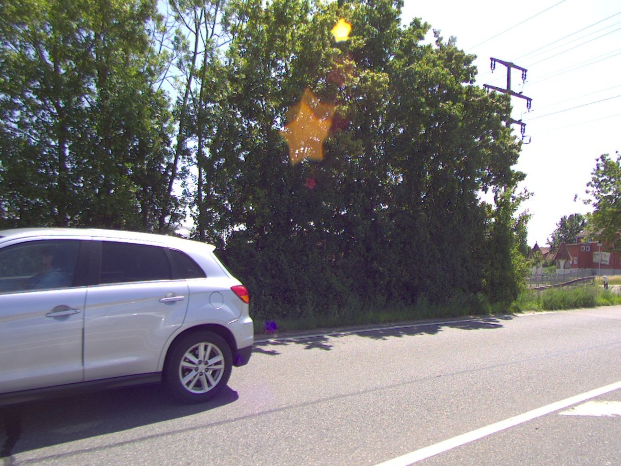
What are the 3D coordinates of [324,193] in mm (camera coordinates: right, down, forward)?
(333, -946, 11229)

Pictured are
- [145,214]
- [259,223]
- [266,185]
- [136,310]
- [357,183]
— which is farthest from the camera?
[357,183]

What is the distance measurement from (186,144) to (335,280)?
4.85 meters

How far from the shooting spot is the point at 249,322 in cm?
484

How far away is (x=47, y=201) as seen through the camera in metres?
7.96

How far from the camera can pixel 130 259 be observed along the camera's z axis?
426 cm

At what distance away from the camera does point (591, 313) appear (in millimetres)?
12379

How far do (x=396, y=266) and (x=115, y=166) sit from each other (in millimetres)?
7904

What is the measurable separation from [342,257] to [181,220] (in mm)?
4259

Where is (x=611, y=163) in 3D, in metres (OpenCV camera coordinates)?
(26.92, -5.94, 41.32)

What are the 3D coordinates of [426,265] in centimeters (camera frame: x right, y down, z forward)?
(356, 97, 1380)

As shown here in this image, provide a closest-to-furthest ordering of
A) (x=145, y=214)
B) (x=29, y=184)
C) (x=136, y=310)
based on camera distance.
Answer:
1. (x=136, y=310)
2. (x=29, y=184)
3. (x=145, y=214)

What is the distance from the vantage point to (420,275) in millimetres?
13329

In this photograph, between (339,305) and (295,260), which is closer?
(339,305)

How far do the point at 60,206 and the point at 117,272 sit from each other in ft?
15.6

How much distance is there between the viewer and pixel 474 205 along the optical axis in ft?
52.3

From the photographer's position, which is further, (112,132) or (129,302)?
(112,132)

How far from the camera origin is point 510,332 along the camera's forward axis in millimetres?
8755

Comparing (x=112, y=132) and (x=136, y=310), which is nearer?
(x=136, y=310)

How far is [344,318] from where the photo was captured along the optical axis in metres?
9.04

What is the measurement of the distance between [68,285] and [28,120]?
506 centimetres

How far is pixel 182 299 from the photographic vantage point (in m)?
4.07

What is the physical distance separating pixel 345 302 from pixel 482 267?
26.4 ft
